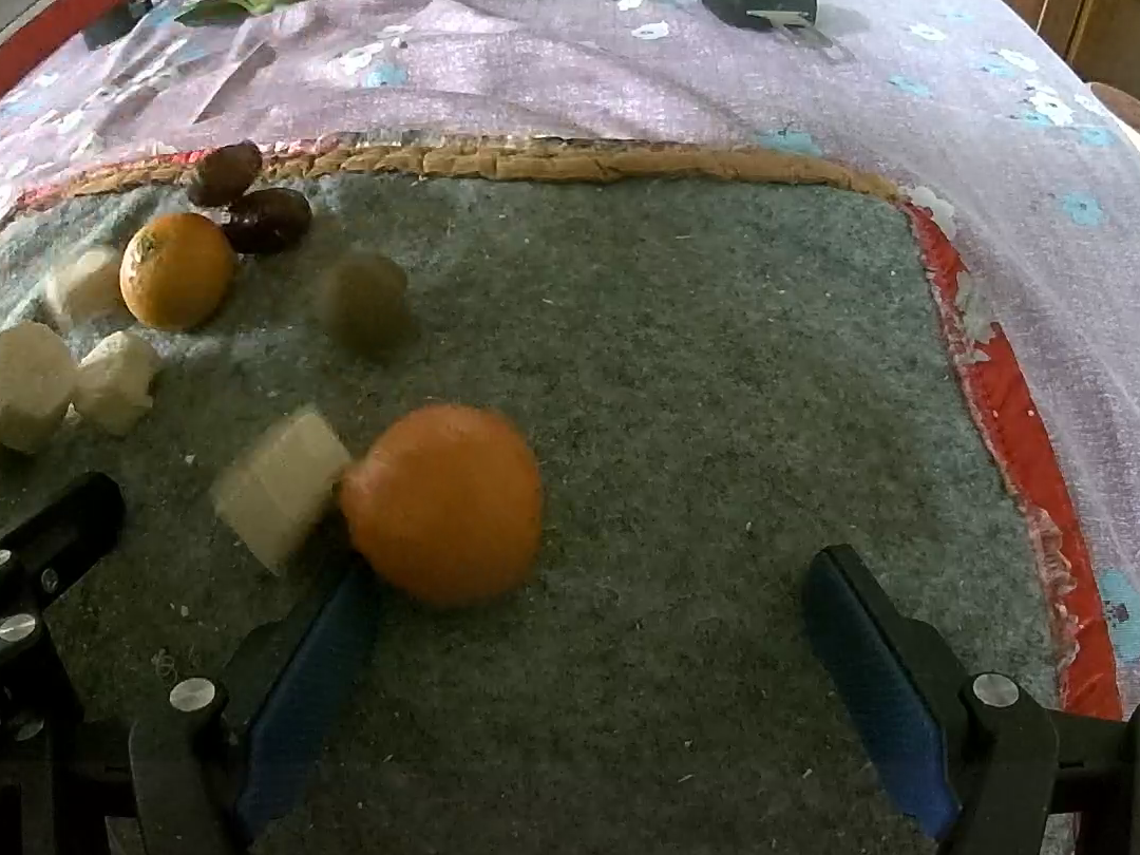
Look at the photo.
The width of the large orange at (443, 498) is 3.3 cm.
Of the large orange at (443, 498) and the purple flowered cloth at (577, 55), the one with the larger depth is the purple flowered cloth.
